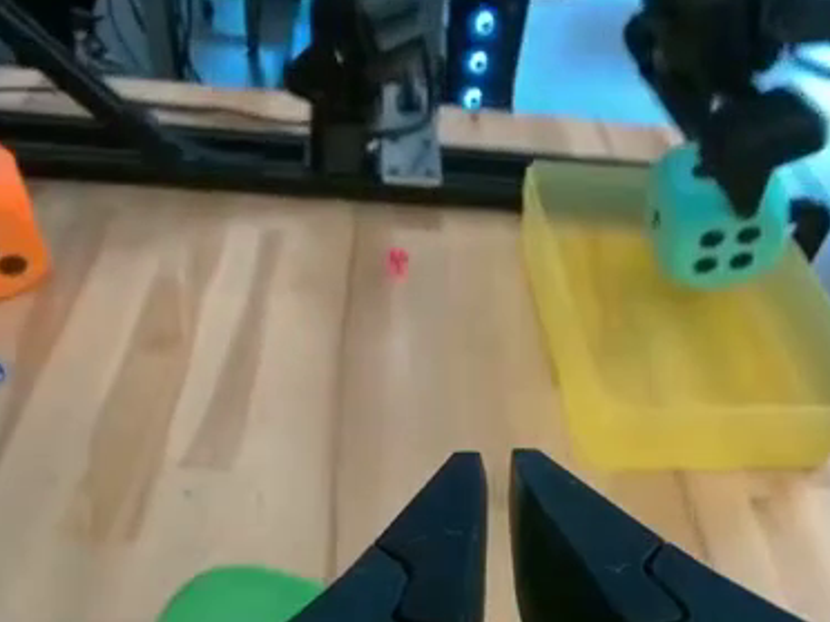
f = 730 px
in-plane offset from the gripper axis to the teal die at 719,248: Right by 0.18 m, then down by 0.04 m.
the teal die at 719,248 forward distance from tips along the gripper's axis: 0.40 m.
